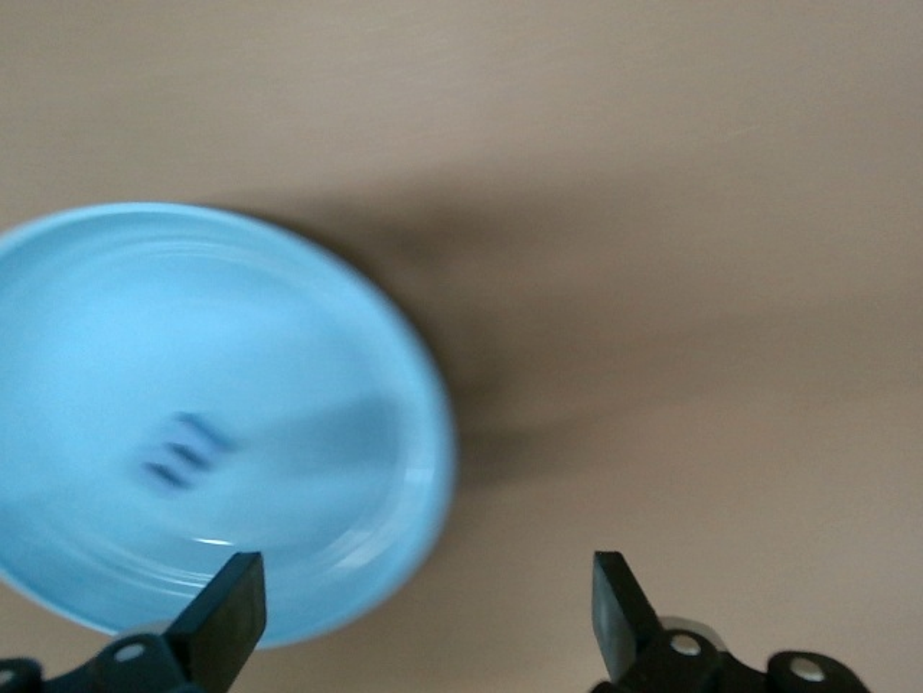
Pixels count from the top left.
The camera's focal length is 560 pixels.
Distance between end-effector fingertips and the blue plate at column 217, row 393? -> 5 in.
